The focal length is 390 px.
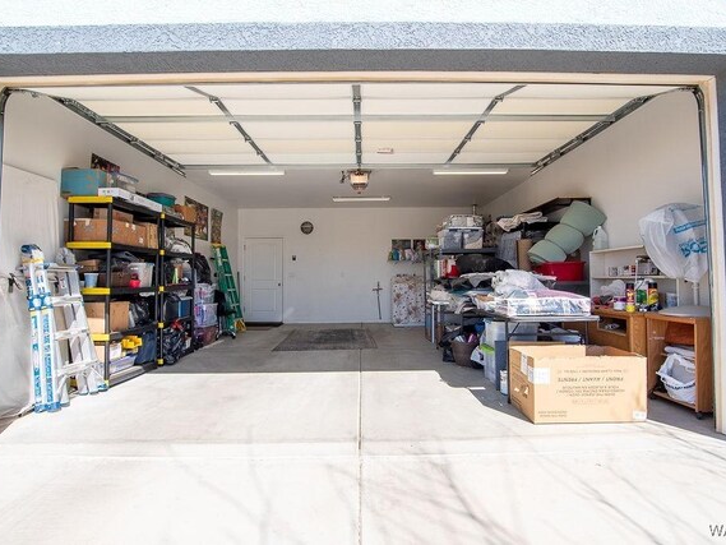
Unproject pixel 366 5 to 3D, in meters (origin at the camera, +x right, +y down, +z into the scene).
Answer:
(0.03, -1.68, 2.48)

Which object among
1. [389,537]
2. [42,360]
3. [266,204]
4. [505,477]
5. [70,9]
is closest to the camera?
[389,537]

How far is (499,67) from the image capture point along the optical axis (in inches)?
98.7

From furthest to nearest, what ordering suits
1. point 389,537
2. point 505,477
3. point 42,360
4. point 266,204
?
point 266,204, point 42,360, point 505,477, point 389,537

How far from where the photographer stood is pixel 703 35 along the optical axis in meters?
2.35

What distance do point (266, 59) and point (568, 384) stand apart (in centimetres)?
299

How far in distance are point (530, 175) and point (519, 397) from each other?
4.60 metres

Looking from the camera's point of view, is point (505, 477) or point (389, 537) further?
point (505, 477)

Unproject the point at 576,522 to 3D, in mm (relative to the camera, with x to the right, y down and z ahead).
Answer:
(920, 1078, 1679)

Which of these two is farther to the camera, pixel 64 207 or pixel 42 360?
pixel 64 207

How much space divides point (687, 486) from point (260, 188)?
23.9 ft

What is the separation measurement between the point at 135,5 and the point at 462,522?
3433mm

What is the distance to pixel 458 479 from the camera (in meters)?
2.06

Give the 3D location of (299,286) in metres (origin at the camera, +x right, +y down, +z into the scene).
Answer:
(-1.59, 0.35, 9.87)

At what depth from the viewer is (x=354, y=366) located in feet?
15.5

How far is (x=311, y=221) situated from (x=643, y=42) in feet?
26.5

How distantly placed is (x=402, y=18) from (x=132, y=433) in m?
3.29

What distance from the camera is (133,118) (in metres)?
3.94

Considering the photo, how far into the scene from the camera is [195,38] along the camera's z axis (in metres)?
2.38

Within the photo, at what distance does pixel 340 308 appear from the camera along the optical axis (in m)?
9.85

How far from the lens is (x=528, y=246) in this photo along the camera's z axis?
219 inches

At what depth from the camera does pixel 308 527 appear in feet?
5.55

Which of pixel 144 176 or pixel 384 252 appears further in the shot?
pixel 384 252
